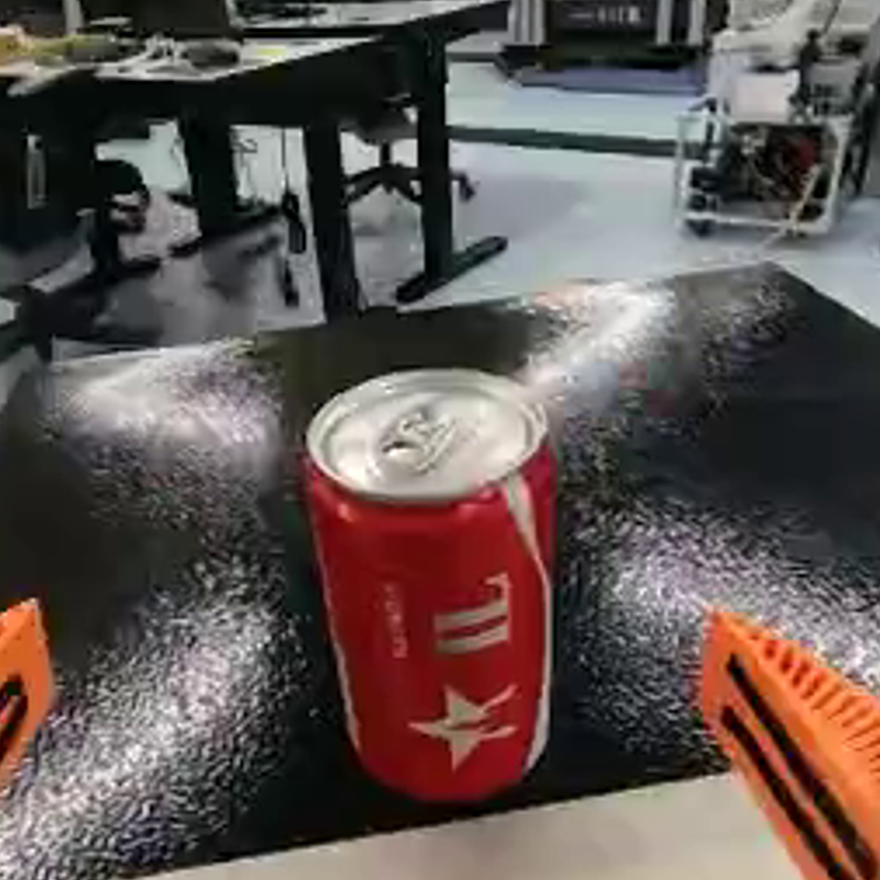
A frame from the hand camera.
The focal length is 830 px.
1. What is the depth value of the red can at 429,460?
The range from the camera to the red can at 429,460 is 18.3 cm.
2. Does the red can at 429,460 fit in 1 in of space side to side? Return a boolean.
false
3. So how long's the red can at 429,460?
The physical length of the red can at 429,460 comes to roughly 11.4 cm.
